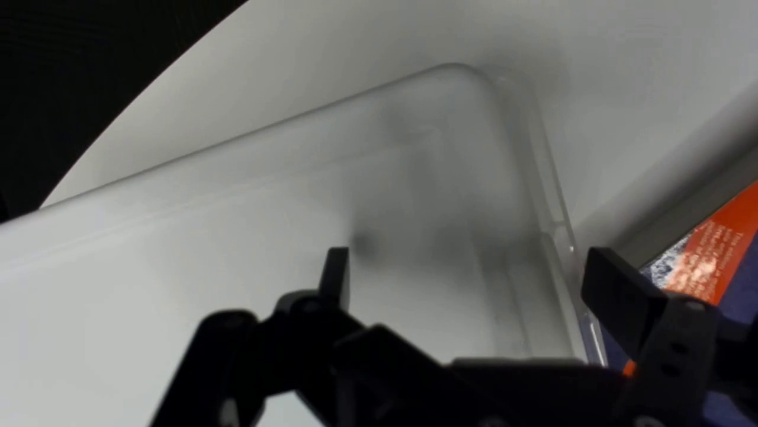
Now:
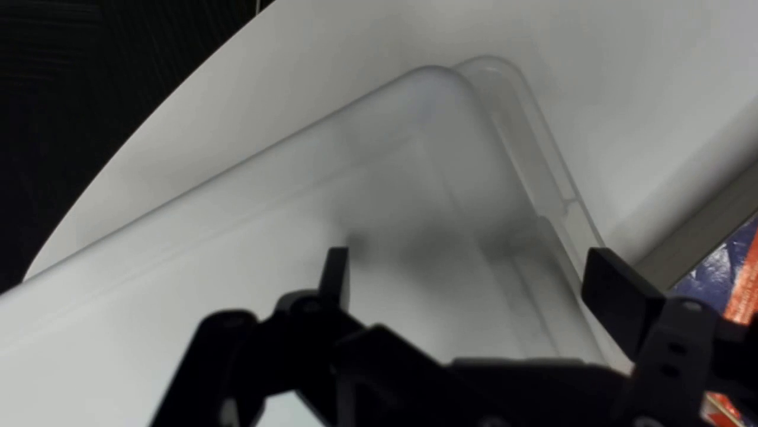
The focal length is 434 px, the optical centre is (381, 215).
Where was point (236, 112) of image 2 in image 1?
[212, 102]
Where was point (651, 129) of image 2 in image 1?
[602, 146]
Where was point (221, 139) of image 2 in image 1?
[197, 126]
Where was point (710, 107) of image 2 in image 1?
[661, 128]
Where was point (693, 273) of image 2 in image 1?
hidden
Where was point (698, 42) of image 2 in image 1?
[654, 64]
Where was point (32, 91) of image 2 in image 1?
[60, 63]
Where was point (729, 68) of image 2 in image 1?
[683, 91]
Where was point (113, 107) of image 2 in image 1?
[135, 83]
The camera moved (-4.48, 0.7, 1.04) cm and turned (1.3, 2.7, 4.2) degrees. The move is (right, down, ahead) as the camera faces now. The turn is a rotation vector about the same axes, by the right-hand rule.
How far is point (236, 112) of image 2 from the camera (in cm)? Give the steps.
In image 1: (212, 102)
Lens distortion: small
Without the rotation = (212, 102) rotated by (-1.3, -2.7, -4.2) degrees = (181, 124)
Parallax in x = 181 − 236 = -55 px
Pixels from centre = 181 − 381 = -200 px
Depth = (focal length × move right − pixels from centre × move ahead) ÷ parallax = (434 × (-4.48) − (-200) × 1.04) ÷ (-55) = (-1944.32 − (-208)) ÷ (-55) = -1736.32 ÷ (-55) = 31.6 cm
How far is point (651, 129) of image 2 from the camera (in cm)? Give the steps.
In image 1: (602, 146)
Lens distortion: small
Without the rotation = (602, 146) rotated by (-1.3, -2.7, -4.2) degrees = (571, 143)
Parallax in x = 571 − 651 = -80 px
Pixels from centre = 571 − 381 = 190 px
Depth = (focal length × move right − pixels from centre × move ahead) ÷ parallax = (434 × (-4.48) − 190 × 1.04) ÷ (-80) = (-1944.32 − 197.6) ÷ (-80) = -2141.92 ÷ (-80) = 26.8 cm
